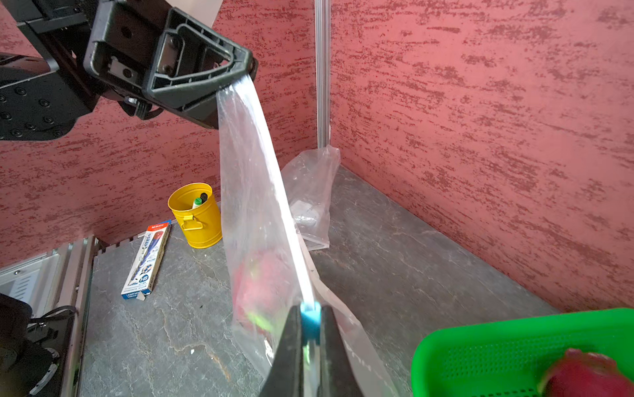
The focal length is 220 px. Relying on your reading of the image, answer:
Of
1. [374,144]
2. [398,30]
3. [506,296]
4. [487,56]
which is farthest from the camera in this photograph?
[374,144]

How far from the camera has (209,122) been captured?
0.213 meters

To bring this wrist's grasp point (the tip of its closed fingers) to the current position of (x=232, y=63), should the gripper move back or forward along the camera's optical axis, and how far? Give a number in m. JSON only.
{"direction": "forward", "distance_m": 0.060}

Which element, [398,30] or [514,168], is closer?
[514,168]

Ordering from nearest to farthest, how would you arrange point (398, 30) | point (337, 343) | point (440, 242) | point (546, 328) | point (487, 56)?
point (337, 343) < point (546, 328) < point (487, 56) < point (398, 30) < point (440, 242)

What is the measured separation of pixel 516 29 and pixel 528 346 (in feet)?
1.360

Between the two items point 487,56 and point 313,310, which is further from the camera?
point 487,56

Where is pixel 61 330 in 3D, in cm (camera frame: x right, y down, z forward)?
(-44.3, 22.4, 39.1)

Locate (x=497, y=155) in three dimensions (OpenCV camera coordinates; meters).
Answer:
(0.332, -0.065, 0.399)

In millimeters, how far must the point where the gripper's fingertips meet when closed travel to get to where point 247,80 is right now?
144

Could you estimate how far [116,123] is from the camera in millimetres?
498

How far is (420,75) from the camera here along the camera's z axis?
0.465 meters

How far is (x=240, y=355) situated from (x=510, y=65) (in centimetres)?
60.6

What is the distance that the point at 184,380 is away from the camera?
34.3 cm

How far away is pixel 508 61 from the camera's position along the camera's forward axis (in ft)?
1.122

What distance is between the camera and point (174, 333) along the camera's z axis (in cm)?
39.3

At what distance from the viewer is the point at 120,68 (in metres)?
0.162

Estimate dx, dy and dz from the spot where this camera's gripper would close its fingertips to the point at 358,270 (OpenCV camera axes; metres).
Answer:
(0.096, 0.101, 0.380)

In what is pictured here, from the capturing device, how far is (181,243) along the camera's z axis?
548mm

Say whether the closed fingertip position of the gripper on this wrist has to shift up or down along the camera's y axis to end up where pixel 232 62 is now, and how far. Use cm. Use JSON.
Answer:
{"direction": "up", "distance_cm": 13.6}

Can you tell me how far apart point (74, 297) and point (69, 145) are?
0.296 metres

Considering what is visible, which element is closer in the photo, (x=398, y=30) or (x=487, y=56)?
(x=487, y=56)

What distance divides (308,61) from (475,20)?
442mm

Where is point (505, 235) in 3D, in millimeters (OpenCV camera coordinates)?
(377, 75, 434)

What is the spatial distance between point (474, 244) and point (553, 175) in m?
0.201

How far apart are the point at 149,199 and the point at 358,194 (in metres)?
0.590

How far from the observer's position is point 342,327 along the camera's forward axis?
9.00 inches
